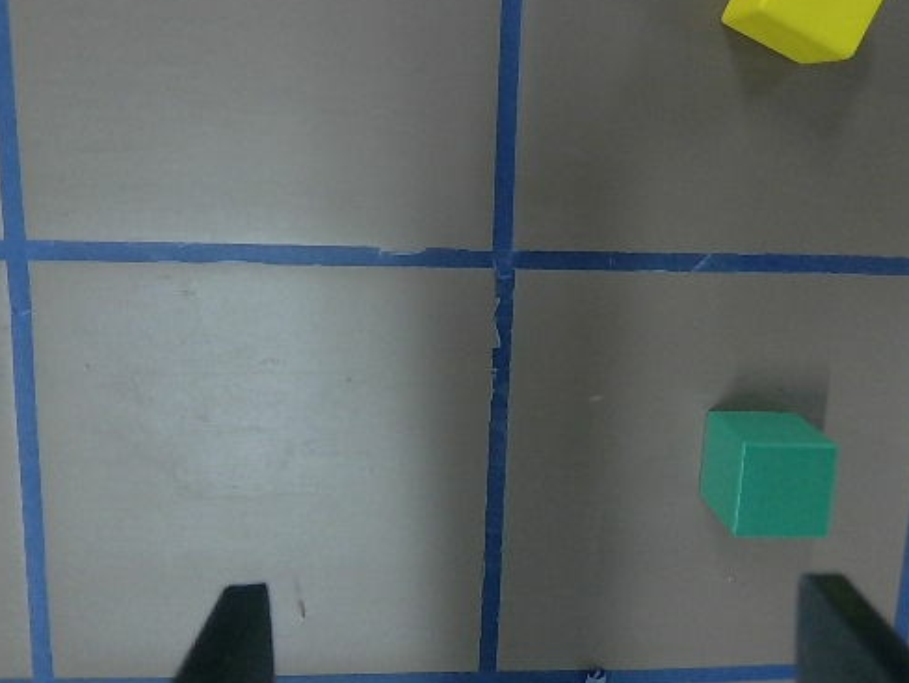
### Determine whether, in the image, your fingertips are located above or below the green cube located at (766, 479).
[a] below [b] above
a

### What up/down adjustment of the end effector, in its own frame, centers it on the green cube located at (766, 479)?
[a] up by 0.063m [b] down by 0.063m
b

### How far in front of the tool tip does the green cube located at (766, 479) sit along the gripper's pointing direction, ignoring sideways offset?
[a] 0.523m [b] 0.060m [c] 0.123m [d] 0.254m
d

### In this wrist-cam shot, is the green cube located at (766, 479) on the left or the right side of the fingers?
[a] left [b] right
b

